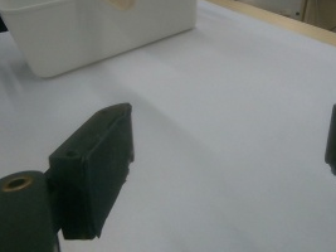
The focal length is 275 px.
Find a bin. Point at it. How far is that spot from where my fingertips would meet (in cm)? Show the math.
Where the fingertips would meet: at (226, 116), depth ≈ 11.2 cm
Bin: at (95, 19), depth ≈ 35.0 cm
Forward = object depth - fingertip depth = 35.0 - 11.2 = 23.8 cm
Right of the fingertips ≈ -15.0 cm
Down from the fingertips ≈ -11.0 cm
Total distance = √(forward² + right² + down²) = √(23.8² + (-15.0)² + (-11.0)²) = 30.2 cm
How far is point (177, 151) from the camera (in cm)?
25.1
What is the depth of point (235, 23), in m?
0.487
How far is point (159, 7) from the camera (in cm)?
40.1
